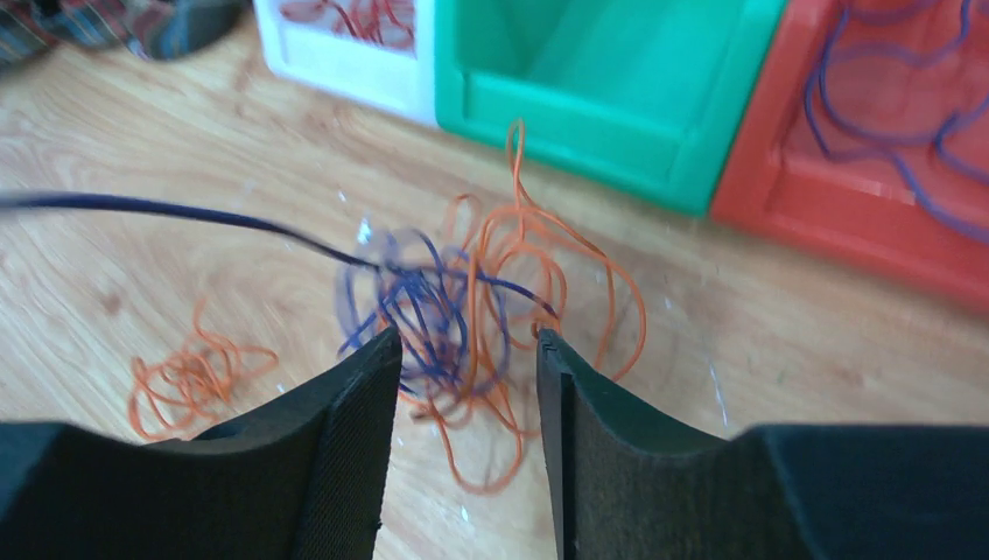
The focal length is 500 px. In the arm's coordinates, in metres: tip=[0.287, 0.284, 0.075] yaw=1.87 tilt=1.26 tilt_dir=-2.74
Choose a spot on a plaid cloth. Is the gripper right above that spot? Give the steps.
Plaid cloth: pixel (166, 28)
Where the gripper would land: (523, 379)
Error right in the picture ≈ -0.247 m
Error up in the picture ≈ 0.255 m
Picture right, in the arm's axes = (cos(yaw), sin(yaw)) = (cos(1.87), sin(1.87)) = (-0.295, 0.956)
Picture up, in the arm's axes = (-sin(yaw), cos(yaw)) = (-0.956, -0.295)
Move = error right × picture right + error up × picture up = -0.247 × (-0.295, 0.956) + 0.255 × (-0.956, -0.295) = (-0.171, -0.311) m
New position = tip + move = (0.287, 0.284) + (-0.171, -0.311) = (0.116, -0.027) m
Distance to move = √((-0.171)² + (-0.311)²) = 0.355 m
Lined up (within 0.02 m)? 0.355 ≥ 0.02, so no
